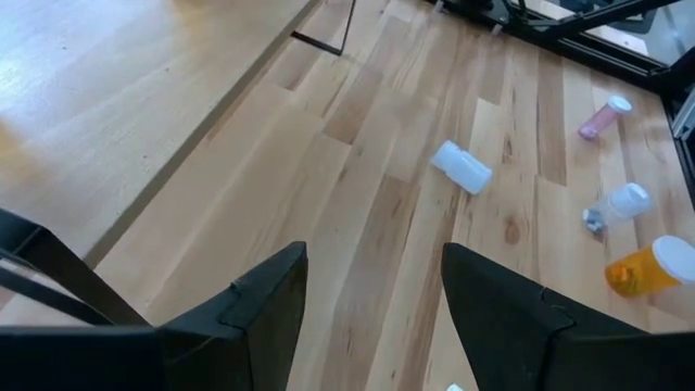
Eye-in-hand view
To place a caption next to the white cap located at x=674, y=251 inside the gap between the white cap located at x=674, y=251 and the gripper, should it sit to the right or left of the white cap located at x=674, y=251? Left.
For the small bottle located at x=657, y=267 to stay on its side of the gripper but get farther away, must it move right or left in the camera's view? Right.
